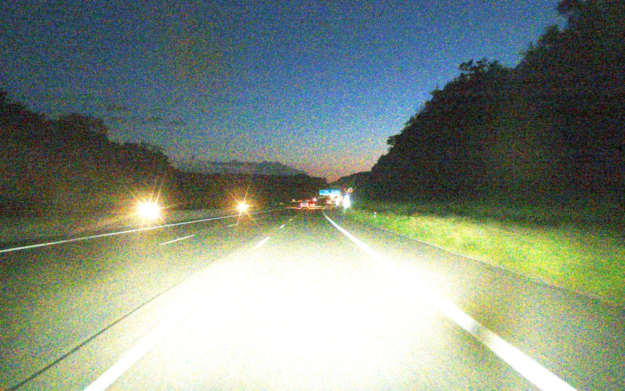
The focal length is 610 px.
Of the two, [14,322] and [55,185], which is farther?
[55,185]

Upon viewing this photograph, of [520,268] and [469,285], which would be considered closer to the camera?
[469,285]

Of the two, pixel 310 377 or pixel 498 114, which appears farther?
pixel 498 114

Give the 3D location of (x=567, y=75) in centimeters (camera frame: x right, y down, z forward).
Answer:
(2153, -965, 5145)

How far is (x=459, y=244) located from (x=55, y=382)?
57.0ft

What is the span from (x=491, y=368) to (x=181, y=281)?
7.69 m

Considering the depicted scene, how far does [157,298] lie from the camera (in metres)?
9.96

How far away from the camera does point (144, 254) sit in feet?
58.8

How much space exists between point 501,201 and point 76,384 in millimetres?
27210

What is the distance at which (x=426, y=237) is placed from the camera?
26.7 meters

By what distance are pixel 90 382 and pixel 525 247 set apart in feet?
39.6

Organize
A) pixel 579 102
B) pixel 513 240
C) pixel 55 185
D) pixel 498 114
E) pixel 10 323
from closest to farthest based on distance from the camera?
1. pixel 10 323
2. pixel 513 240
3. pixel 579 102
4. pixel 498 114
5. pixel 55 185

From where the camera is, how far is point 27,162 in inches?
2882

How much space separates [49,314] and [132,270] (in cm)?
546

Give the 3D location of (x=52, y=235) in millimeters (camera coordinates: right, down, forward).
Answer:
(-11080, 1645, 26307)

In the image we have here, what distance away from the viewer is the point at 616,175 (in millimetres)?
20471

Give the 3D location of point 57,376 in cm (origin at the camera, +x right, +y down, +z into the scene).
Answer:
(-226, 153, 546)

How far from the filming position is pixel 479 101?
240 ft

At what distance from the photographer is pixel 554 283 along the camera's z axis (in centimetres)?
1232

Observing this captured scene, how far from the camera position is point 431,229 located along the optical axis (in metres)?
27.0

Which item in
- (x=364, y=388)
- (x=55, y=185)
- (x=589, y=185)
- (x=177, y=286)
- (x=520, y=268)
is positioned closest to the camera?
(x=364, y=388)

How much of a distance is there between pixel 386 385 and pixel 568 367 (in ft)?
6.41

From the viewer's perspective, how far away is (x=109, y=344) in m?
6.70
